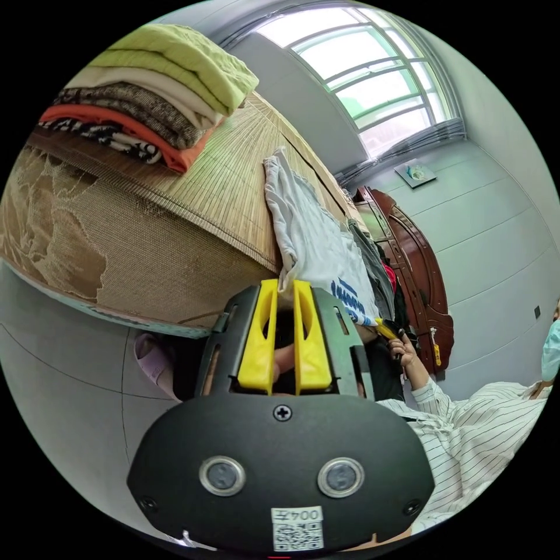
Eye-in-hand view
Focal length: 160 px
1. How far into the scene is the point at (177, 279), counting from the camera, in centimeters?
19.3 centimeters
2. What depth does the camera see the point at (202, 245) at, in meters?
0.180 meters
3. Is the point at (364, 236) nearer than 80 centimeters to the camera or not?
no
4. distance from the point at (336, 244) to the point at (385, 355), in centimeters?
65.0 centimeters
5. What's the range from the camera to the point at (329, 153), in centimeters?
236.0 centimeters
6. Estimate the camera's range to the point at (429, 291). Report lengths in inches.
59.7 inches
